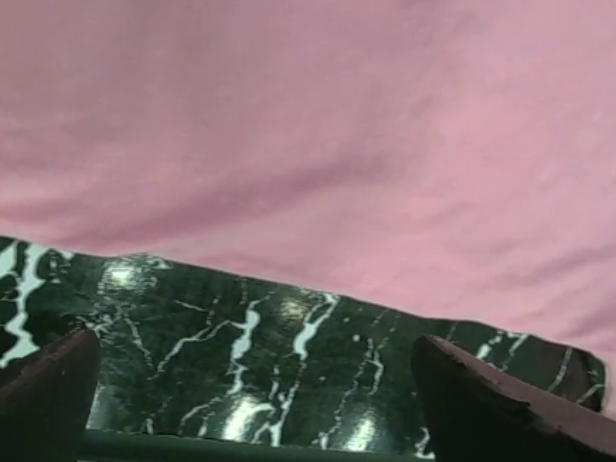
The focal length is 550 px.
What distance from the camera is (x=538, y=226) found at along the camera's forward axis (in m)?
0.304

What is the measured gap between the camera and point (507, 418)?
0.095m

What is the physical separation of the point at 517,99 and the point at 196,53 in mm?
148

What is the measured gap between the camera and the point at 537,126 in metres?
0.274

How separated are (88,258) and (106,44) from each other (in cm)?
8.5

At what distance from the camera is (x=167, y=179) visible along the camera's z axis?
0.220 m

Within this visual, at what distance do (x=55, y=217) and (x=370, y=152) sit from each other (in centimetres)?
13.5

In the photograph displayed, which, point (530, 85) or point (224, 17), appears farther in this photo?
point (530, 85)

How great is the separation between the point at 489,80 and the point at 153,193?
15.3 cm

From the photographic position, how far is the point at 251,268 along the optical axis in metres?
0.252

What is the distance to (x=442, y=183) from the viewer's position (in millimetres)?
270

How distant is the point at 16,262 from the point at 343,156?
0.143 metres

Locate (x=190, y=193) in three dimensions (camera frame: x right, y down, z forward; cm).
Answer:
(-4.8, -1.5, 22.4)

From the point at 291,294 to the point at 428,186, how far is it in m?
0.083

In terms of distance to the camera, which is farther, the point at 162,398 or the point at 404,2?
the point at 162,398

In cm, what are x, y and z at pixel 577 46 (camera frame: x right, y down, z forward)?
(12.0, -8.2, 26.2)

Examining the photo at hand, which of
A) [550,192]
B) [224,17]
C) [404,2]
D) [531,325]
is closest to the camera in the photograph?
[224,17]

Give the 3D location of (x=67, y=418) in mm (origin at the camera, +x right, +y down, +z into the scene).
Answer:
(-54, 42, 118)

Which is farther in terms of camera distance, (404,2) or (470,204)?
(470,204)

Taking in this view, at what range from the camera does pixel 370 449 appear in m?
0.347

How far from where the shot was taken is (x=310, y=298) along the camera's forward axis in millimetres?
276

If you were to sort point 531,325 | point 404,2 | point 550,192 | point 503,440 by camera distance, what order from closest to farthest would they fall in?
point 503,440, point 404,2, point 550,192, point 531,325

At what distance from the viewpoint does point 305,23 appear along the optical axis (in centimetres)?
21.4
